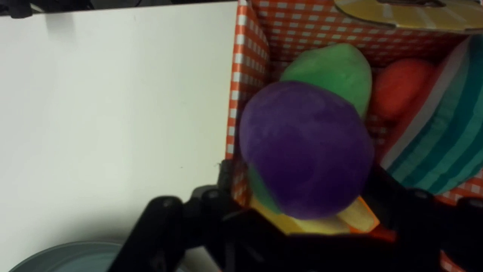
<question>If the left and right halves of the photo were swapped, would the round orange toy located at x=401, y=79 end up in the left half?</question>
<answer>yes</answer>
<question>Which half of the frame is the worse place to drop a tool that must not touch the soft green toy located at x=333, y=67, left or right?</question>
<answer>right</answer>
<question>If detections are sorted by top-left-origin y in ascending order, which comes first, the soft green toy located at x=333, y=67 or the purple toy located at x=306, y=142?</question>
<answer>the soft green toy</answer>
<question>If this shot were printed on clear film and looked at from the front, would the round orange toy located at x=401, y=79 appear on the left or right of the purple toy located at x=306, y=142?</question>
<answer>right</answer>
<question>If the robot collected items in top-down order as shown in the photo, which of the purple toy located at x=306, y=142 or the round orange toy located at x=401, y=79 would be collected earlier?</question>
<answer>the round orange toy</answer>
